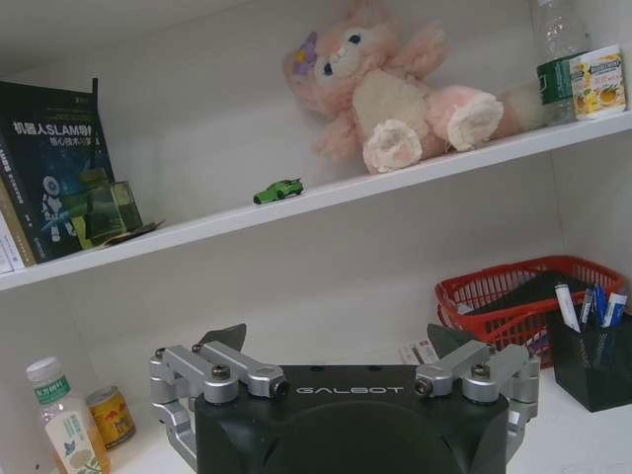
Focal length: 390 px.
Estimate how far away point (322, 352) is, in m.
0.765
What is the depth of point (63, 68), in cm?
67.4
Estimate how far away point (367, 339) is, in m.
0.754
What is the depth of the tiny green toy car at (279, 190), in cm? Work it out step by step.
Real size ≈ 7.6 cm
Edge pixels: (253, 197), (303, 184)
Size in pixels = √((303 - 253)² + (197 - 184)²) = 52 px
Depth = focal length × real size / size in pixels = 390 × 7.6 / 52 = 57.0 cm
